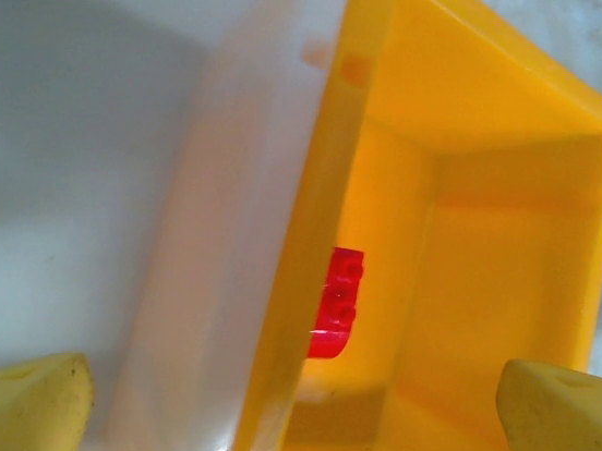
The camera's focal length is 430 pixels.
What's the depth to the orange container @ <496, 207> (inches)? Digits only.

7.0

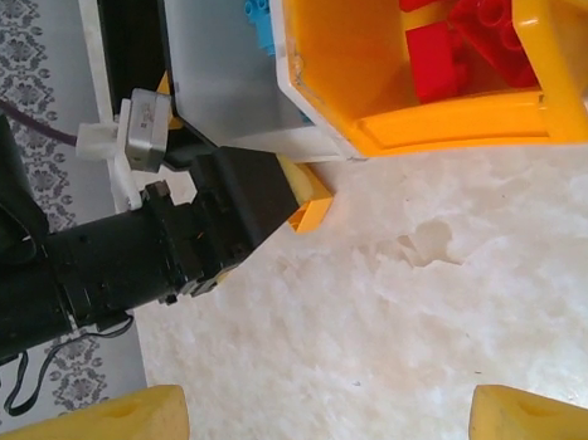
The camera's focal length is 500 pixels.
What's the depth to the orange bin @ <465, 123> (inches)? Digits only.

8.3

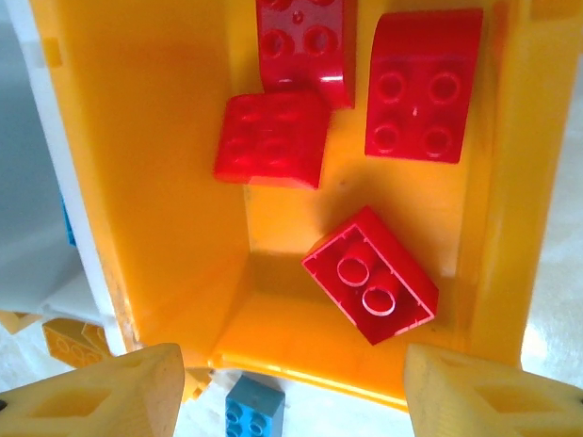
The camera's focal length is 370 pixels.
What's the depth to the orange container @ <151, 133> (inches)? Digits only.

4.8

